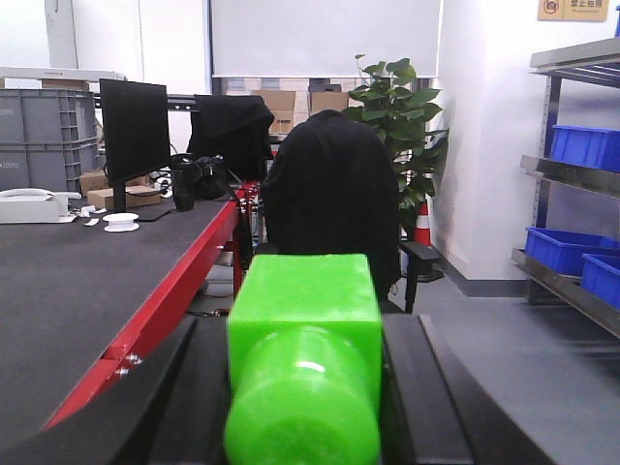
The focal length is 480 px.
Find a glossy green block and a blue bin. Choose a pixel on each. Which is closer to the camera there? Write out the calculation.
Glossy green block: pixel (304, 320), depth ≈ 9.3 cm
Blue bin: pixel (591, 147), depth ≈ 202.8 cm
Comparison: 9.3 < 202.8
Closer to the camera: glossy green block
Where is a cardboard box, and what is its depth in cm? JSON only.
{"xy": [102, 199], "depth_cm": 167.0}
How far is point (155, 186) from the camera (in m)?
1.980
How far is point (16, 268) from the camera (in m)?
1.199
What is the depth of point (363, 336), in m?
0.094
